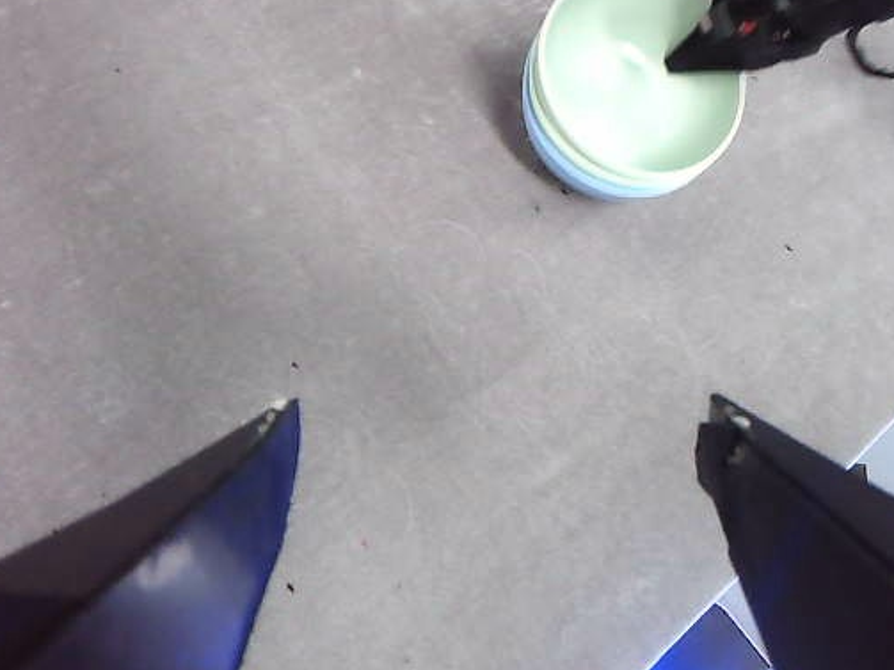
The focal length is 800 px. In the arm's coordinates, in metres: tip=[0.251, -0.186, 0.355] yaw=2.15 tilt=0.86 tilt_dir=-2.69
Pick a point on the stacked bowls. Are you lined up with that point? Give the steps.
Stacked bowls: at (638, 84)
Where the gripper would land if it went straight down: (410, 617)
Offset right in the image ~ 0.136 m
Offset up in the image ~ 0.325 m
Image right, in the arm's axes = (cos(yaw), sin(yaw)) = (cos(2.15), sin(2.15)) = (-0.547, 0.837)
Image up, in the arm's axes = (-sin(yaw), cos(yaw)) = (-0.837, -0.547)
Move = offset right * image right + offset up * image up = 0.136 * (-0.547, 0.837) + 0.325 * (-0.837, -0.547) = (-0.346, -0.064) m
New position = tip + move = (0.251, -0.186) + (-0.346, -0.064) = (-0.095, -0.250) m
Length of the move = sqrt((-0.346)**2 + (-0.064)**2) = 0.352 m
Lined up (within 0.02 m)? 0.352 >= 0.02, so no
